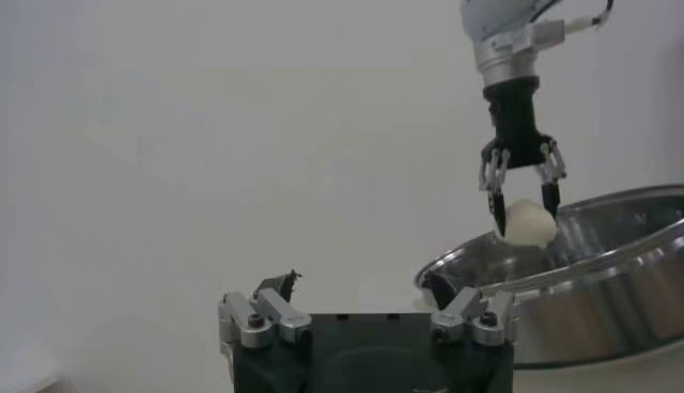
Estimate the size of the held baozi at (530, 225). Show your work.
Real span ≈ 5.5 cm
Edges: (528, 246), (533, 201)
Span in the image = sqrt((533 - 528)^2 + (246 - 201)^2) = 45 px
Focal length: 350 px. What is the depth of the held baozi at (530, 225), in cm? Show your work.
Depth = focal length * real span / span in the image = 350 * 5.5 / 45 = 42.8 cm
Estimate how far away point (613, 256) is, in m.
0.25
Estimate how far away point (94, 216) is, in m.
0.64
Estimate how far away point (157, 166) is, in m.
0.65
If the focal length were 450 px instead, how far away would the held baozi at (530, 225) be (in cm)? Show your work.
Depth = focal length * real span / span in the image = 450 * 5.5 / 45 = 55.0 cm
